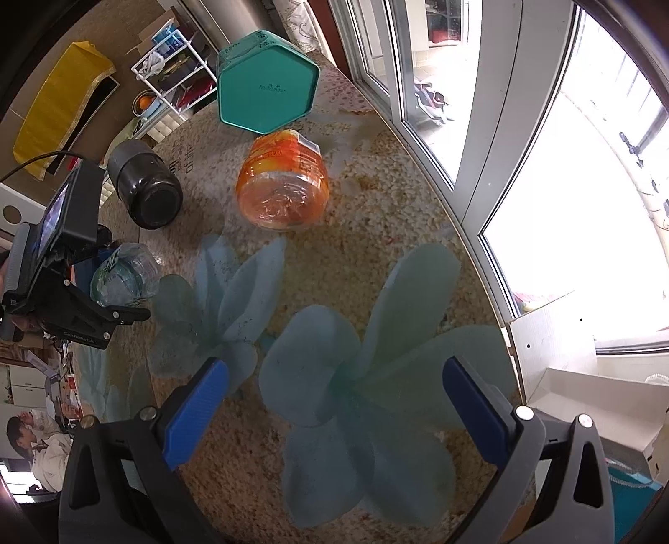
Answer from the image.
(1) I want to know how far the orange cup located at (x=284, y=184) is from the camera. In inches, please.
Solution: 6.0
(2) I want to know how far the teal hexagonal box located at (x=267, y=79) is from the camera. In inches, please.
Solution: 6.9
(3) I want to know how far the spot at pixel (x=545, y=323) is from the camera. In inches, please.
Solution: 13.0
